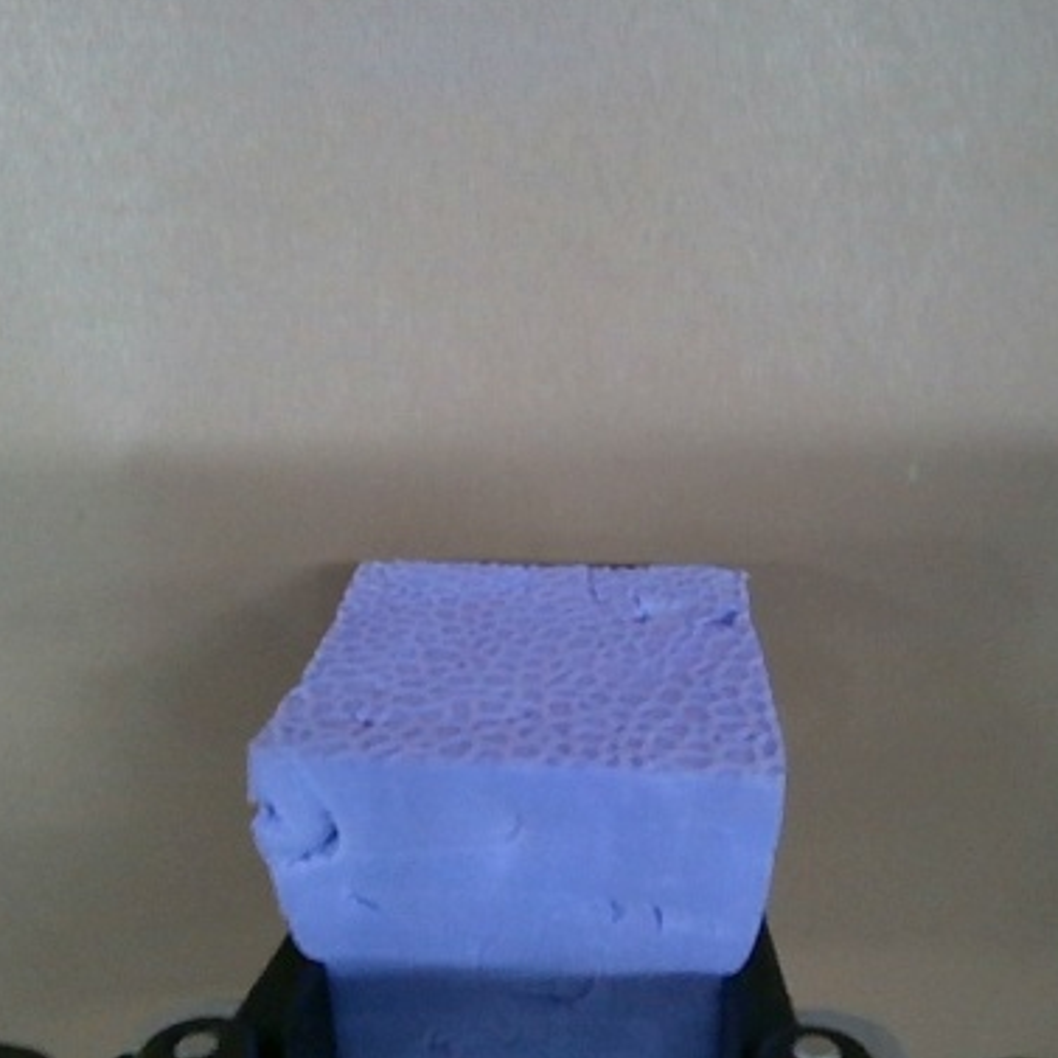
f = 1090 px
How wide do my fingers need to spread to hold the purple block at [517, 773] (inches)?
2.4 inches
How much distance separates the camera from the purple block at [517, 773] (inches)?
4.9 inches
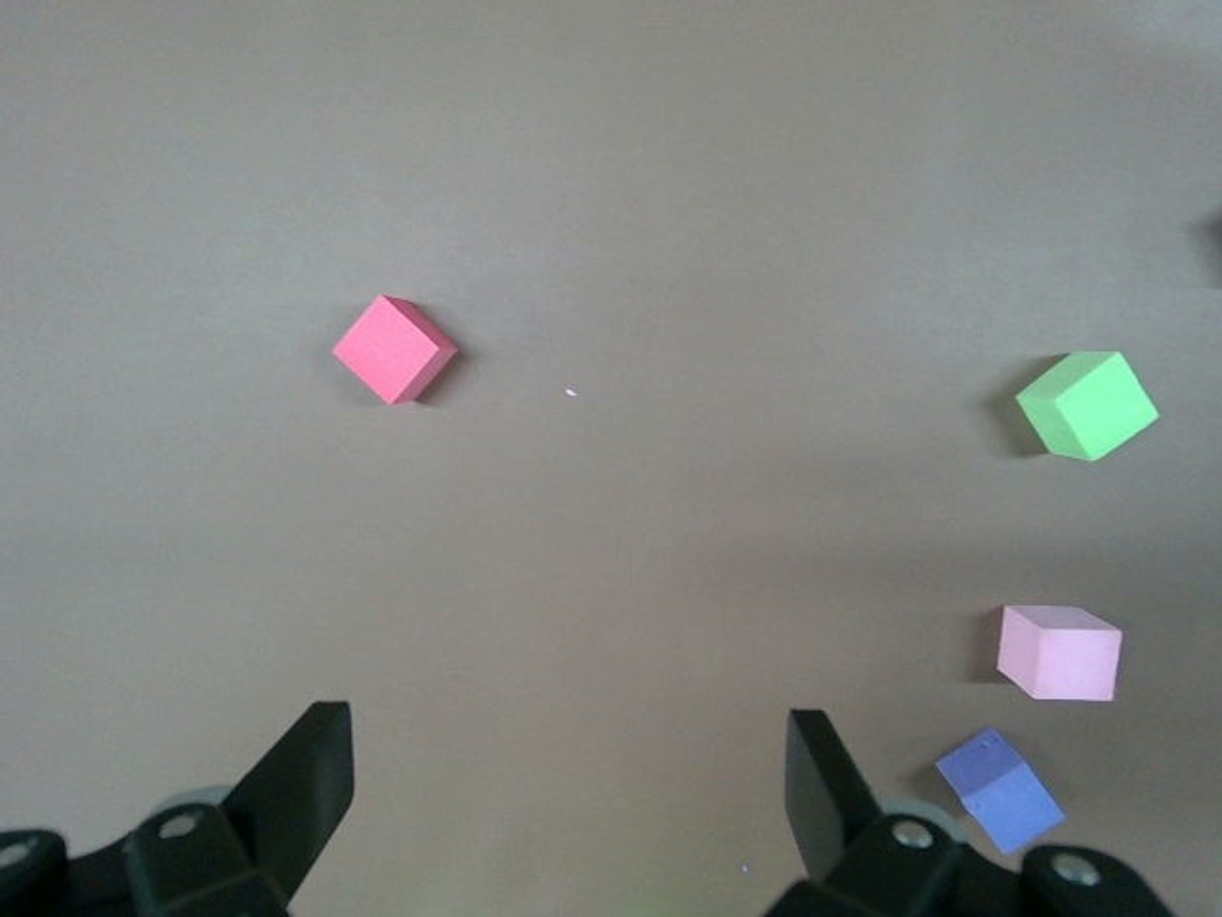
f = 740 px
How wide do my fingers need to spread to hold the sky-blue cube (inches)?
2.3 inches
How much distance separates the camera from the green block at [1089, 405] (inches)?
21.9 inches
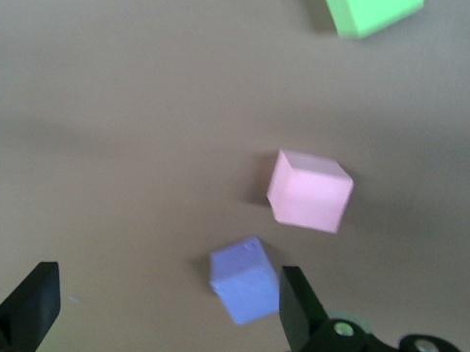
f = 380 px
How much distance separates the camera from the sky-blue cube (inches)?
16.0 inches
